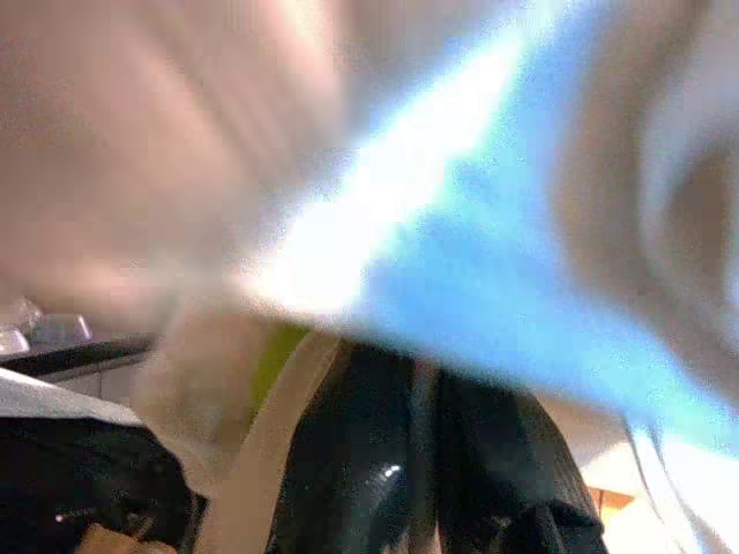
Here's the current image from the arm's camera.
### Please tell me the depth of point (504, 459) as seen from the camera.
59mm

### Let me know the depth of point (434, 417).
72mm

### How far back from the lens is point (349, 474)?
62mm

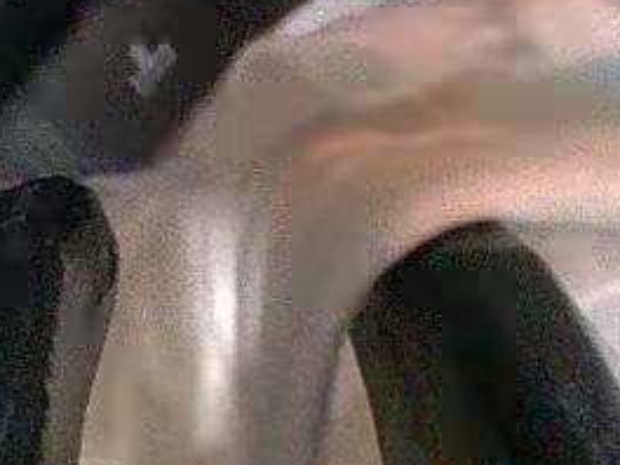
### Please tell me the depth of point (8, 278) as seen from the camera.
79mm

### Let me know the depth of point (59, 8).
429mm

### How far back from the lens is point (482, 306)?
74mm

